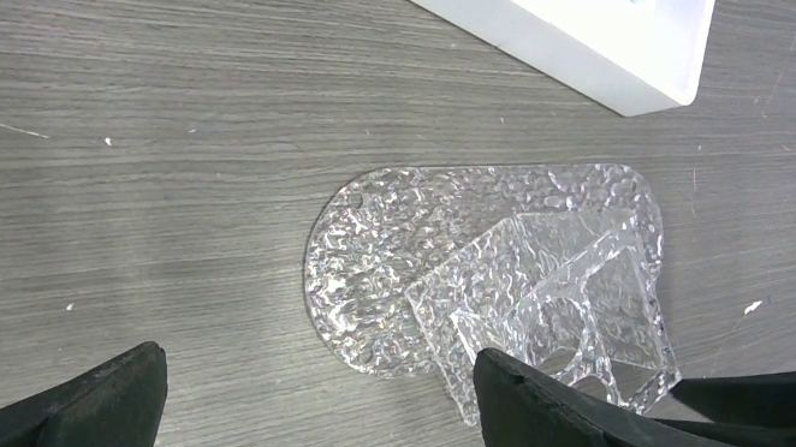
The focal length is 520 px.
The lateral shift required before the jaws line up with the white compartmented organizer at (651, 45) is 22 cm to the right.
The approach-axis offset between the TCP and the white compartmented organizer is 27 cm.
